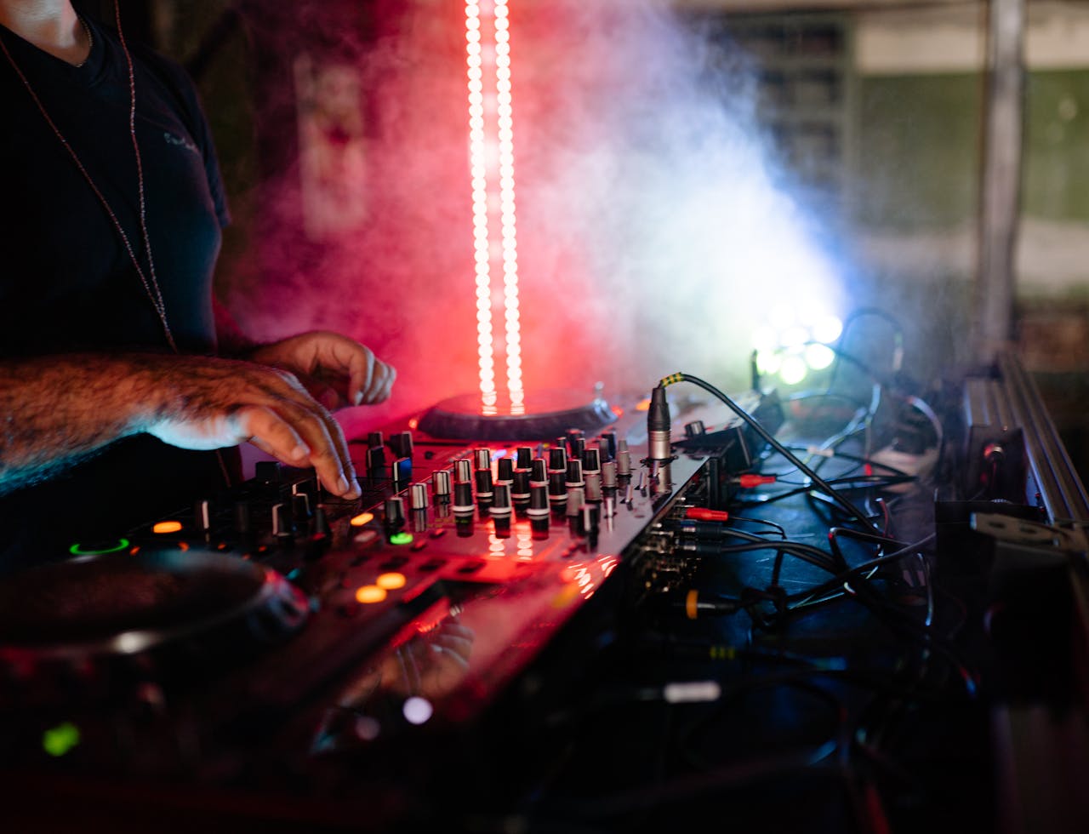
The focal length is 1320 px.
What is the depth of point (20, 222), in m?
1.144
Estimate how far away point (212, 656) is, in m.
0.714
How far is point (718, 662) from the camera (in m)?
0.887
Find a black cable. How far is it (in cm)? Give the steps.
Position in the image: (772, 443)
Edge pixels: (674, 374), (872, 524)
Size in pixels = √((872 − 674)² + (524 − 374)²) = 248 px
Actual size ≈ 22.0 cm
Depth = focal length × actual size / size in pixels = 1320 × 22.0 / 248 = 117.1 cm
